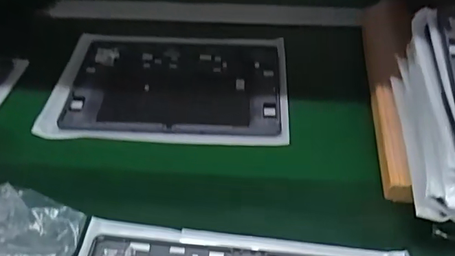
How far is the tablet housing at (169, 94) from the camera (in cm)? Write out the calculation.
Edges: (72, 84), (279, 91)
Physical size ≈ 25.9 cm
Size in the image = √((279 - 72)² + (91 - 84)²) = 207 px
Focal length ≈ 460 px
Distance = focal length × physical size / size in the image = 460 × 25.9 / 207 = 57.6 cm
